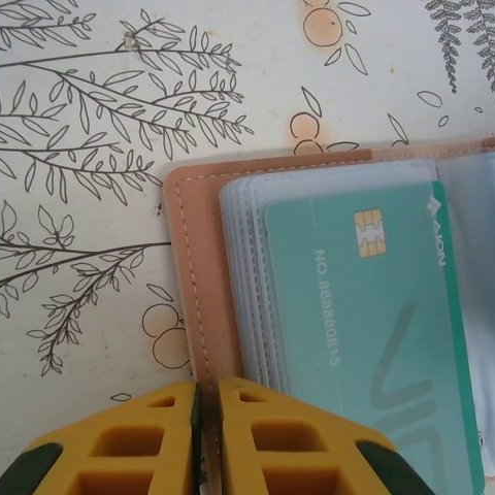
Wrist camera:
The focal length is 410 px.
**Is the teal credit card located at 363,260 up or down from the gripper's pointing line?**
Up.

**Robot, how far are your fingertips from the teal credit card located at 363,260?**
Approximately 4.9 cm.

